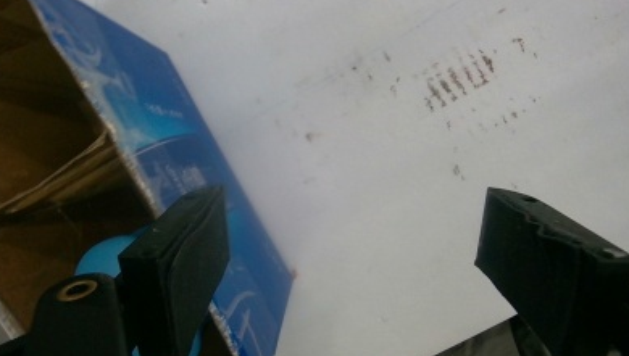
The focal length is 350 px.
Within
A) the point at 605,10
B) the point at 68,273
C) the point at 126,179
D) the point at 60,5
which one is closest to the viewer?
the point at 60,5

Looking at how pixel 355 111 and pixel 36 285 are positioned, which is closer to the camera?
pixel 36 285

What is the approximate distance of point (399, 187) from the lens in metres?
0.336

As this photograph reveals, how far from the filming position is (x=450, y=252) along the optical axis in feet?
1.126

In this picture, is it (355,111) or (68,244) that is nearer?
(68,244)

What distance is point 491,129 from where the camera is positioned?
1.084 feet

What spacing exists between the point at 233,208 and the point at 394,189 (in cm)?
15.3

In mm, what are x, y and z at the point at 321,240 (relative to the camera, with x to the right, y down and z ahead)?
(7, 61, 342)

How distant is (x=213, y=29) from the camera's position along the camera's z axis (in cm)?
32.3

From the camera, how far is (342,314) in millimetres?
350

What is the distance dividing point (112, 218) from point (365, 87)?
24.6 cm

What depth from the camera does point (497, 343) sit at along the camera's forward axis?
1.471 feet

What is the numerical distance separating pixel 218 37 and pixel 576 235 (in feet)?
1.061

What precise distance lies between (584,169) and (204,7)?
0.392 metres

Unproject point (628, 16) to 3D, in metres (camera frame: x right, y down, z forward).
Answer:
(0.288, -0.148, 0.319)

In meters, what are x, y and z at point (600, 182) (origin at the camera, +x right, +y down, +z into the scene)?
(0.279, 0.005, 0.336)

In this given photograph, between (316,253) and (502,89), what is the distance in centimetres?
23.6

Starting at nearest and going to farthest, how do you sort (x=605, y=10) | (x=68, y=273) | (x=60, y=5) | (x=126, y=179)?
(x=60, y=5) → (x=68, y=273) → (x=126, y=179) → (x=605, y=10)

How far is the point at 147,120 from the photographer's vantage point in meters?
0.209

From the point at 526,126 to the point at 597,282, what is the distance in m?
0.315

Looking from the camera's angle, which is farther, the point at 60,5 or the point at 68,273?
the point at 68,273

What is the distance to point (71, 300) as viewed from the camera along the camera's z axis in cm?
6.1

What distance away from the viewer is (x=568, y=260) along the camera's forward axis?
6.7 centimetres
